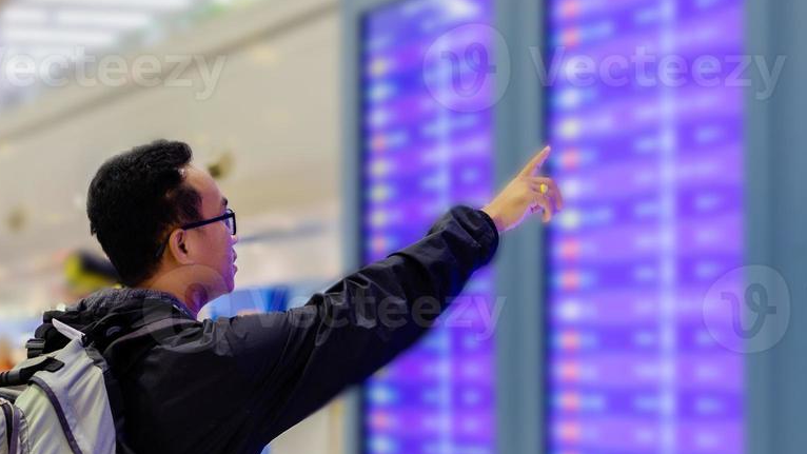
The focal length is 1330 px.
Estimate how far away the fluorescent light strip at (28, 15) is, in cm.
869.5
